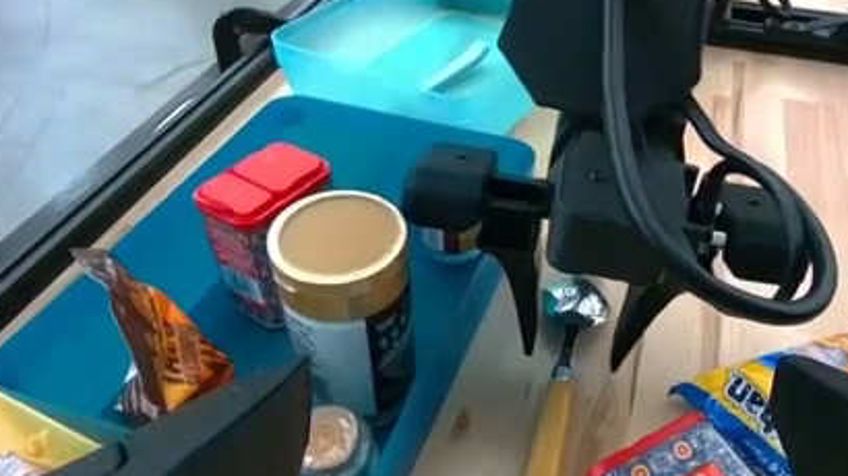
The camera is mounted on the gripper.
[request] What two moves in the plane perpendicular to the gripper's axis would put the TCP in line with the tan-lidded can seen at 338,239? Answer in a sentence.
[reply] It's 7.5 centimeters left and 3.1 centimeters down in the gripper's frame.
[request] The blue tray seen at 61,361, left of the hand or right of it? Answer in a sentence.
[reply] It's left for the blue tray seen at 61,361.
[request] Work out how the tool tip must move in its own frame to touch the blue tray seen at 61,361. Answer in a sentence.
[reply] Measured from the fingertips in the end effector's frame, the blue tray seen at 61,361 lies 21.6 centimeters left, 9.7 centimeters down and 18.8 centimeters forward.
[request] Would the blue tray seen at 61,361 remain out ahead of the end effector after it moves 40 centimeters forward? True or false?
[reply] false
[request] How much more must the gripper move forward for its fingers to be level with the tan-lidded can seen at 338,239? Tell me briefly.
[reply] 17.5 centimeters from the fingertips.
